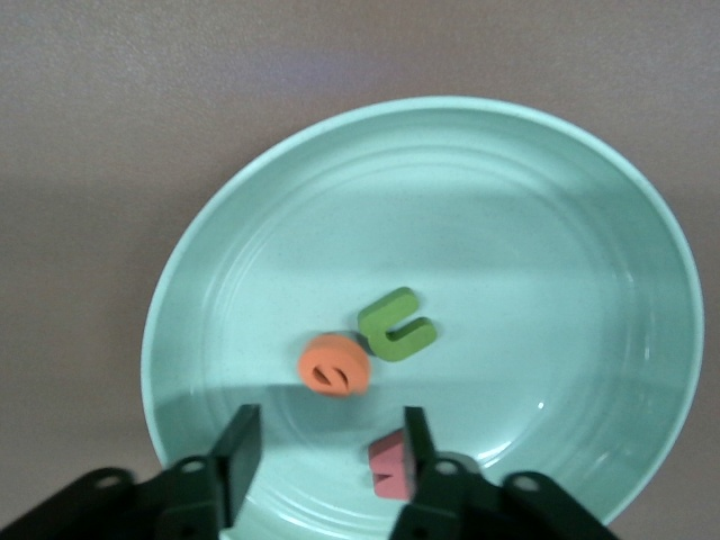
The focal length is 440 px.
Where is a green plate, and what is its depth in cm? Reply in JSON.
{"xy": [543, 258], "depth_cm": 16.5}
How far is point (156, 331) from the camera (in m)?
0.14
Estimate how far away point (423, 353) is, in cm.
17.5
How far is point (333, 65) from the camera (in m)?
0.15
